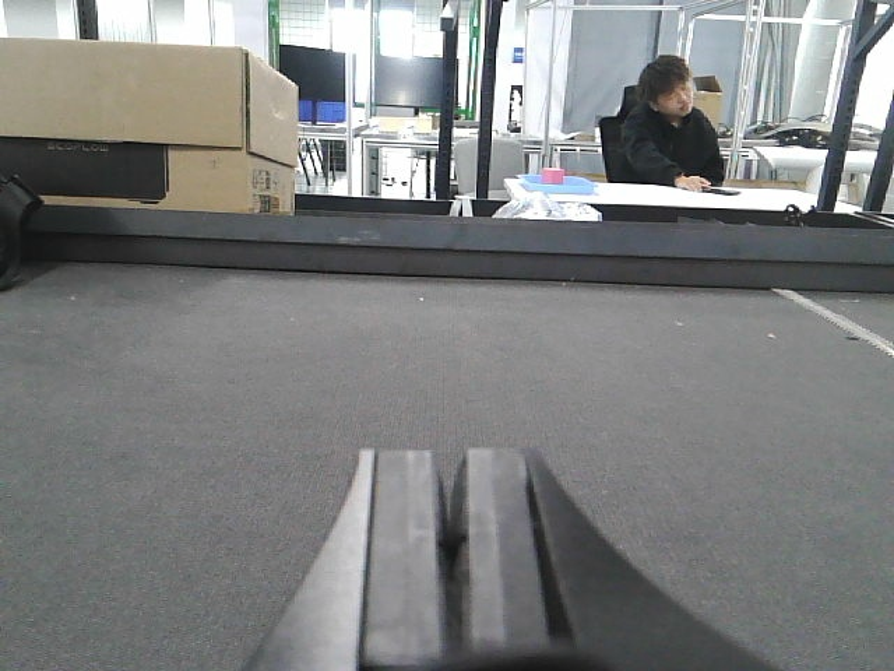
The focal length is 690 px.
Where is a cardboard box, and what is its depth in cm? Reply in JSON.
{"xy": [122, 125], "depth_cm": 91.1}
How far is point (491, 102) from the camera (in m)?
1.83
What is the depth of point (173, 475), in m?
0.44
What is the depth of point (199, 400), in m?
0.55
